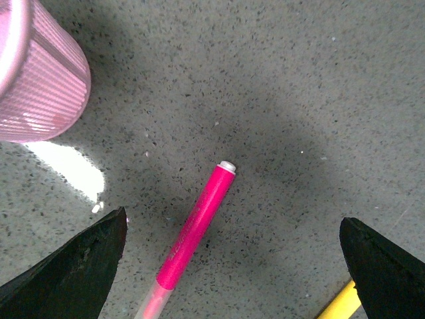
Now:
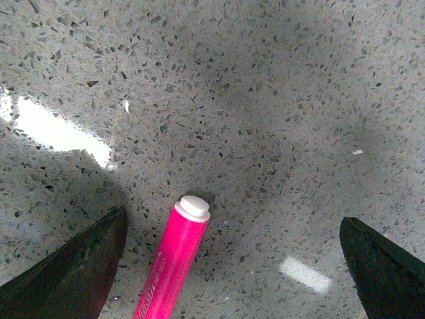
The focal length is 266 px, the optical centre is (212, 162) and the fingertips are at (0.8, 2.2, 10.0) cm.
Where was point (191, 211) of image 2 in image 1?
[227, 166]
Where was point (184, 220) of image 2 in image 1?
[223, 170]
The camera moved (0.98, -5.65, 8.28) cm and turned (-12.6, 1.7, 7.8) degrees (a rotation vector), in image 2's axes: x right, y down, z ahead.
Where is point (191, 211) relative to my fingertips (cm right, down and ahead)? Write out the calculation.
Same point in image 1: (227, 166)
Lens distortion: small
Without the rotation = (227, 166) rotated by (12.6, -1.7, -7.8) degrees = (216, 105)
Disparity in y = 105 - 211 = -106 px
Pixels from centre = 105 - 162 = -57 px
Depth = (focal length * move down - pixels from centre * move ahead) / disparity = (266 * (-5.65) - (-57) * 8.28) / (-106) = (-1502.9 - (-471.96)) / (-106) = -1030.94 / (-106) = 9.7 cm
Right of the camera = (x - centre x) * depth / focal length = (191 - 212) * 9.7 / 266 = -0.8 cm
Down from the camera = (y - centre y) * depth / focal length = (211 - 162) * 9.7 / 266 = 1.8 cm
Offset = (right, down, depth) - fingertips = (-0.8, 1.8, 9.7) - (0.8, 2.2, 10.0) = (-1.6, -0.4, -0.3) cm
Would closing now pinch that exact spot? yes
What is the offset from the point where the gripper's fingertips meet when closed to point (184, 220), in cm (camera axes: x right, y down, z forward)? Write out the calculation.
Same point in image 1: (223, 170)
Lens distortion: small
Without the rotation = (223, 170) rotated by (12.6, -1.7, -7.8) degrees = (212, 110)
Disparity in y = 110 - 220 = -110 px
Pixels from centre = 110 - 162 = -52 px
Depth = (focal length * move down - pixels from centre * move ahead) / disparity = (266 * (-5.65) - (-52) * 8.28) / (-110) = (-1502.9 - (-430.56)) / (-110) = -1072.34 / (-110) = 9.7 cm
Right of the camera = (x - centre x) * depth / focal length = (184 - 212) * 9.7 / 266 = -1.0 cm
Down from the camera = (y - centre y) * depth / focal length = (220 - 162) * 9.7 / 266 = 2.1 cm
Offset = (right, down, depth) - fingertips = (-1.0, 2.1, 9.7) - (0.8, 2.2, 10.0) = (-1.8, -0.1, -0.3) cm
Would closing now pinch that exact spot? yes
